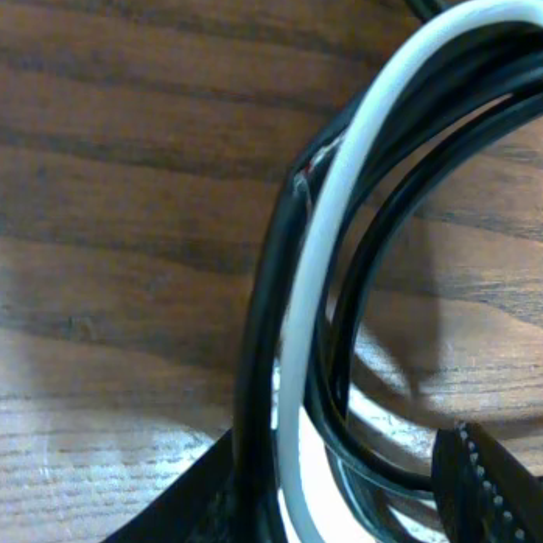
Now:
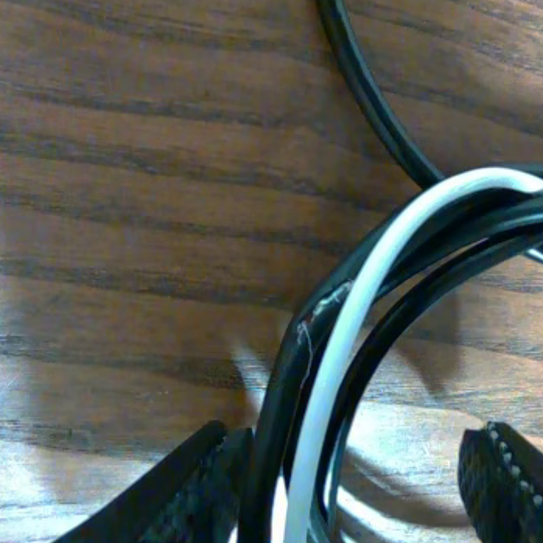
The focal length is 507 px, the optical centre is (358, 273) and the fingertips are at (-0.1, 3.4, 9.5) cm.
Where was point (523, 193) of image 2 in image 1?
out of view
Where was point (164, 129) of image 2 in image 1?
out of view
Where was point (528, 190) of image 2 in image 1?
out of view
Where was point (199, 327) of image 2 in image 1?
[201, 205]
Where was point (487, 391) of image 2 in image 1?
[516, 282]
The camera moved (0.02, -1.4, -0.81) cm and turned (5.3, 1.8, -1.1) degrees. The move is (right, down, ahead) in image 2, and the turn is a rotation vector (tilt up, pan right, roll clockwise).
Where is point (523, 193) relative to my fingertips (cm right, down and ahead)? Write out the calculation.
Same point in image 1: out of view, so can't triangulate
Depth ≈ 9.2 cm
Right of the camera = (x − centre x) × depth / focal length = (523 − 358) × 9.2 / 507 = 3.0 cm
Down from the camera = (y − centre y) × depth / focal length = (193 − 273) × 9.2 / 507 = -1.5 cm
From the fingertips = (right, down, depth) − fingertips = (3.0, -1.5, 9.2) − (-0.1, 3.4, 9.5) = (3.1, -4.9, -0.3) cm
Between the fingers? no
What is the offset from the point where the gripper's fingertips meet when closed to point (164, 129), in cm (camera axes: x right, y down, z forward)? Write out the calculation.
Same point in image 1: out of view, so can't triangulate
Depth ≈ 8.4 cm
Right of the camera = (x − centre x) × depth / focal length = (164 − 358) × 8.4 / 507 = -3.2 cm
Down from the camera = (y − centre y) × depth / focal length = (129 − 273) × 8.4 / 507 = -2.4 cm
From the fingertips = (right, down, depth) − fingertips = (-3.2, -2.4, 8.4) − (-0.1, 3.4, 9.5) = (-3.1, -5.8, -1.1) cm
Between the fingers? no
